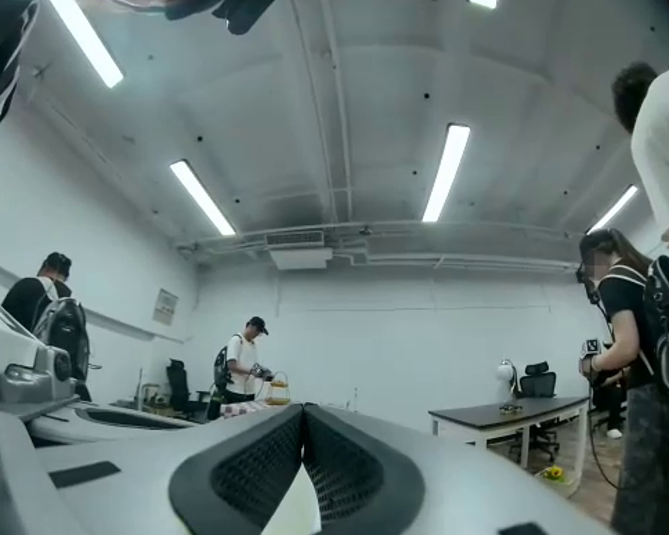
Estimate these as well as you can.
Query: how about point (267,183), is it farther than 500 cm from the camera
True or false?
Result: false
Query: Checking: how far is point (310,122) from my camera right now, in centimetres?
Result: Approximately 192.6 cm.
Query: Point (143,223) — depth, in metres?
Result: I'd say 2.370 m.
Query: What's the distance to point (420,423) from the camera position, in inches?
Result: The camera is 91.7 in from point (420,423).
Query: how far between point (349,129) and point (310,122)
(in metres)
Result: approx 0.515 m
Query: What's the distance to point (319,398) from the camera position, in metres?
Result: Around 2.581 m.
